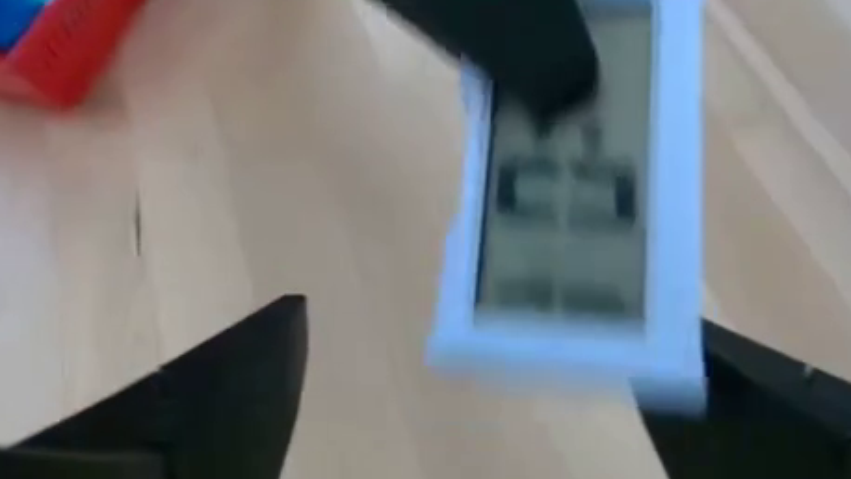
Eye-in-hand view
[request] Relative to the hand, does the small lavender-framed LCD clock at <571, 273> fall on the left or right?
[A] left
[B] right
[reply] B
